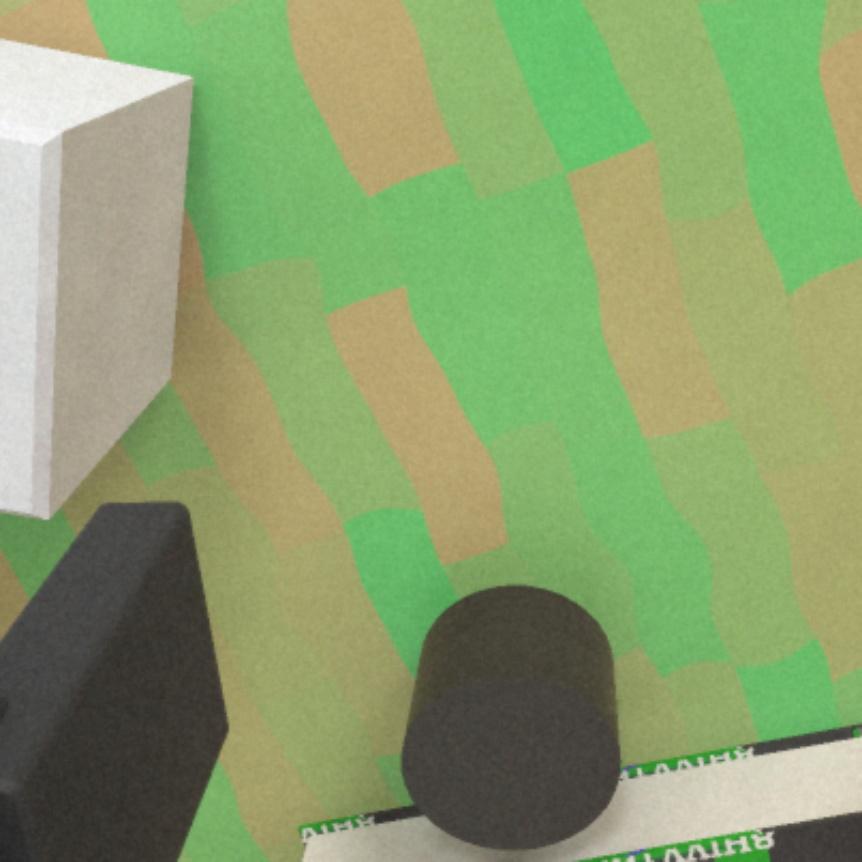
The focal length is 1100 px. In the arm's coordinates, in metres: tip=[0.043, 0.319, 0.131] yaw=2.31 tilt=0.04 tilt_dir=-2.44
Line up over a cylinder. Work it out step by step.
Cylinder: at (514, 719)
Spot straight below the gripper: (572, 336)
Offset right in the image ≈ -0.010 m
Offset up in the image ≈ -0.053 m
Image right, in the arm's axes = (cos(yaw), sin(yaw)) = (cos(2.31), sin(2.31)) = (-0.674, 0.739)
Image up, in the arm's axes = (-sin(yaw), cos(yaw)) = (-0.739, -0.674)
Move = offset right × image right + offset up × image up = -0.010 × (-0.674, 0.739) + (-0.053) × (-0.739, -0.674) = (0.046, 0.028) m
Target = tip + move = (0.043, 0.319) + (0.046, 0.028) = (0.089, 0.347) m
Distance to move = √(0.046² + 0.028²) = 0.054 m
Already lined up (within 0.02 m)? 0.054 ≥ 0.02, so no
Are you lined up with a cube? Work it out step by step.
Cube: at (16, 262)
Spot straight below the gripper: (572, 336)
Offset right in the image ≈ -0.059 m
Offset up in the image ≈ 0.027 m
Image right, in the arm's axes = (cos(yaw), sin(yaw)) = (cos(2.31), sin(2.31)) = (-0.674, 0.739)
Image up, in the arm's axes = (-sin(yaw), cos(yaw)) = (-0.739, -0.674)
Move = offset right × image right + offset up × image up = -0.059 × (-0.674, 0.739) + 0.027 × (-0.739, -0.674) = (0.020, -0.062) m
Target = tip + move = (0.043, 0.319) + (0.020, -0.062) = (0.063, 0.257) m
Distance to move = √(0.020² + (-0.062)²) = 0.065 m
Lined up (within 0.02 m)? 0.065 ≥ 0.02, so no
